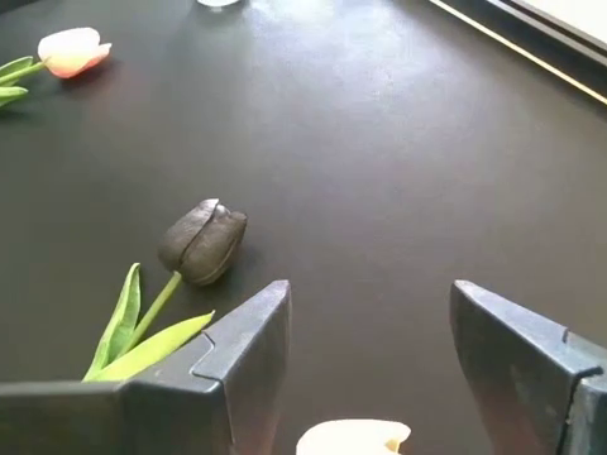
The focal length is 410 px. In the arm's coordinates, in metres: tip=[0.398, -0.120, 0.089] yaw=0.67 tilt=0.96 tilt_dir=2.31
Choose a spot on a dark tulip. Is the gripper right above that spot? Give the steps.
Dark tulip: pixel (201, 240)
Going straight down, the gripper lands at: (382, 385)
Error right in the picture ≈ -0.085 m
Error up in the picture ≈ 0.062 m
Picture right, in the arm's axes = (cos(yaw), sin(yaw)) = (cos(0.67), sin(0.67)) = (0.784, 0.621)
Picture up, in the arm's axes = (-sin(yaw), cos(yaw)) = (-0.621, 0.784)
Move = error right * picture right + error up * picture up = -0.085 * (0.784, 0.621) + 0.062 * (-0.621, 0.784) = (-0.105, -0.004) m
Target = tip + move = (0.398, -0.120) + (-0.105, -0.004) = (0.293, -0.124) m
Distance to move = sqrt((-0.105)^2 + (-0.004)^2) = 0.105 m
Lined up (within 0.02 m)? 0.105 >= 0.02, so no
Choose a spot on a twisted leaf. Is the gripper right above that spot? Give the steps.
Twisted leaf: pixel (118, 335)
Going straight down, the gripper lands at: (382, 385)
Error right in the picture ≈ -0.128 m
Error up in the picture ≈ 0.022 m
Picture right, in the arm's axes = (cos(yaw), sin(yaw)) = (cos(0.67), sin(0.67)) = (0.784, 0.621)
Picture up, in the arm's axes = (-sin(yaw), cos(yaw)) = (-0.621, 0.784)
Move = error right * picture right + error up * picture up = -0.128 * (0.784, 0.621) + 0.022 * (-0.621, 0.784) = (-0.114, -0.062) m
Target = tip + move = (0.398, -0.120) + (-0.114, -0.062) = (0.284, -0.182) m
Distance to move = sqrt((-0.114)^2 + (-0.062)^2) = 0.130 m
Lined up (within 0.02 m)? 0.130 >= 0.02, so no
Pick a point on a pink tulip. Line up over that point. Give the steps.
Pink tulip: pixel (72, 51)
Going straight down, the gripper lands at: (382, 385)
Error right in the picture ≈ -0.222 m
Error up in the picture ≈ 0.238 m
Picture right, in the arm's axes = (cos(yaw), sin(yaw)) = (cos(0.67), sin(0.67)) = (0.784, 0.621)
Picture up, in the arm's axes = (-sin(yaw), cos(yaw)) = (-0.621, 0.784)
Move = error right * picture right + error up * picture up = -0.222 * (0.784, 0.621) + 0.238 * (-0.621, 0.784) = (-0.322, 0.049) m
Target = tip + move = (0.398, -0.120) + (-0.322, 0.049) = (0.076, -0.071) m
Distance to move = sqrt((-0.322)^2 + 0.049^2) = 0.326 m
Already lined up (within 0.02 m)? 0.326 >= 0.02, so no
